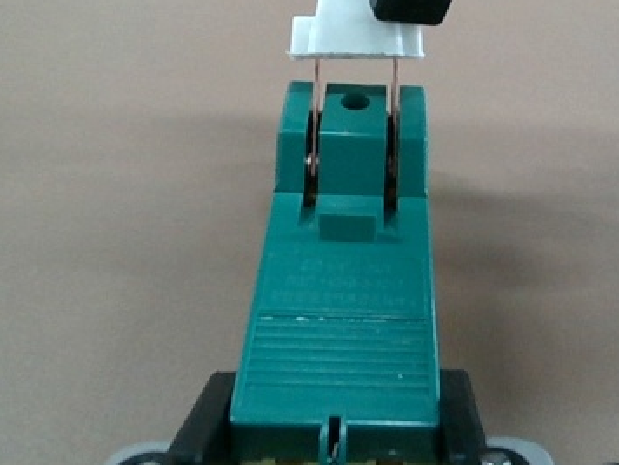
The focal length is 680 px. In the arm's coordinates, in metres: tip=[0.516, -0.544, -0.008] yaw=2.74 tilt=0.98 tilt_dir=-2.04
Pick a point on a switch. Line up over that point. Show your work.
Switch: at (343, 303)
Where the gripper would land: (340, 409)
Error right in the picture ≈ -0.001 m
Error up in the picture ≈ 0.009 m
Picture right, in the arm's axes = (cos(yaw), sin(yaw)) = (cos(2.74), sin(2.74)) = (-0.920, 0.391)
Picture up, in the arm's axes = (-sin(yaw), cos(yaw)) = (-0.391, -0.920)
Move = error right × picture right + error up × picture up = -0.001 × (-0.920, 0.391) + 0.009 × (-0.391, -0.920) = (-0.003, -0.009) m
Target = tip + move = (0.516, -0.544) + (-0.003, -0.009) = (0.513, -0.553) m
Distance to move = √((-0.003)² + (-0.009)²) = 0.009 m
Lined up already (within 0.02 m)? 0.009 < 0.02, so yes
